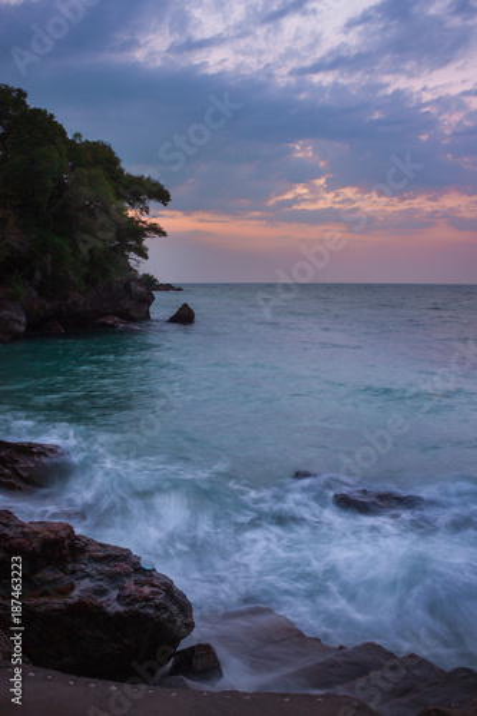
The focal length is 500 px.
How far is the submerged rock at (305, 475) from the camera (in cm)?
798.0
